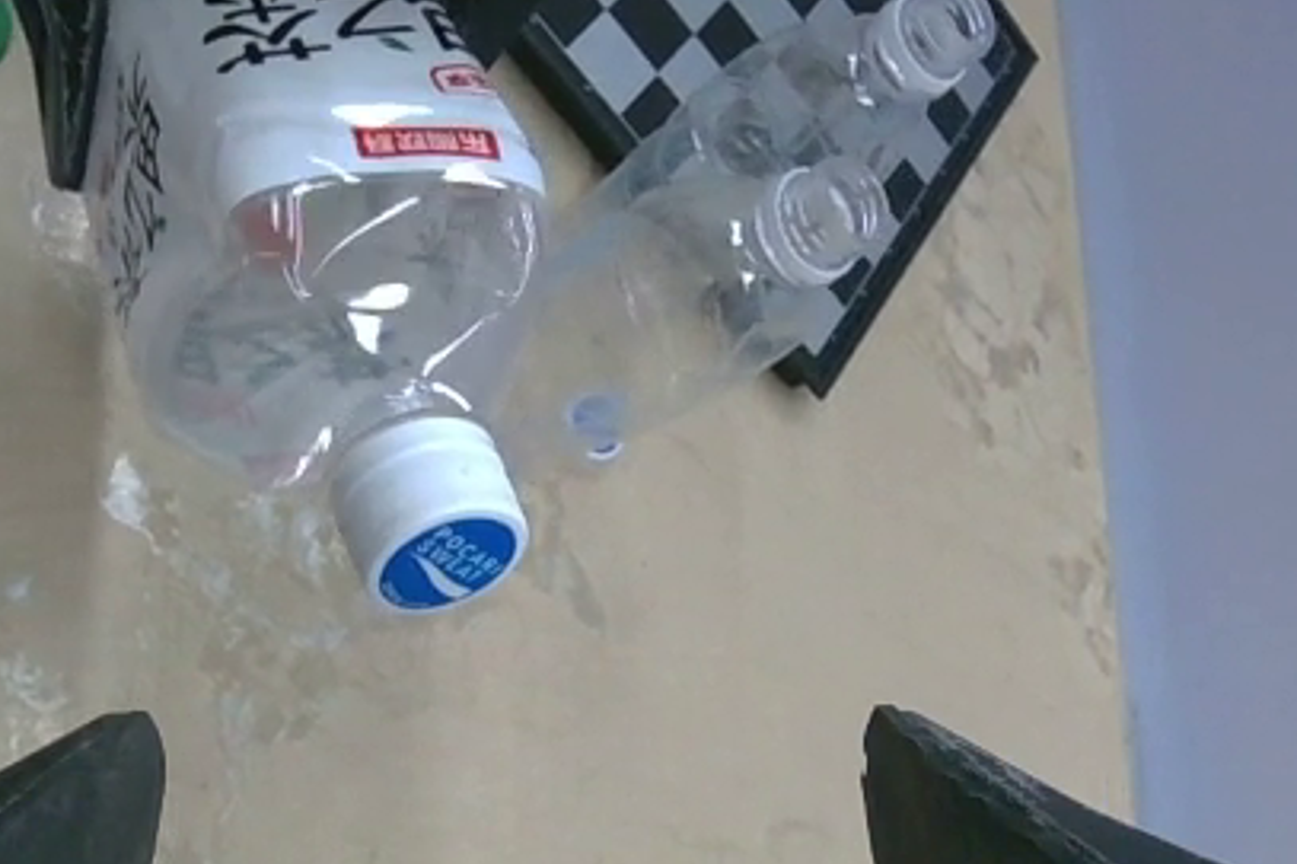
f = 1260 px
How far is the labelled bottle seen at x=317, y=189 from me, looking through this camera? 21 cm
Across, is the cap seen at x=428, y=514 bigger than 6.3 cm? nope
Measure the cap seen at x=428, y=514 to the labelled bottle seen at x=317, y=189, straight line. 6 cm
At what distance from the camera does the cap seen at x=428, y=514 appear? 20 cm
